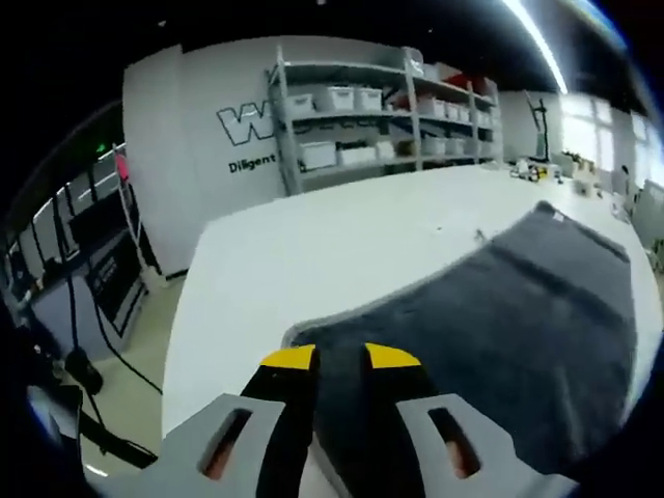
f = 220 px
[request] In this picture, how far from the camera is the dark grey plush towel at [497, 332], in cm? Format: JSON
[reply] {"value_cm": 16.7}
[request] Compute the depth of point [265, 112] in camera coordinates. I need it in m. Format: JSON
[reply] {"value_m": 2.058}
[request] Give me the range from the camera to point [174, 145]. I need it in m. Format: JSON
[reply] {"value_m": 1.603}
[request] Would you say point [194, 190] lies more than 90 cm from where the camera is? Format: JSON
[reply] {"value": true}
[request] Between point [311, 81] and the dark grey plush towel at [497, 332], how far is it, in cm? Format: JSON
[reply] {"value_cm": 283.2}
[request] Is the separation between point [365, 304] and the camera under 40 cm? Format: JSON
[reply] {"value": true}
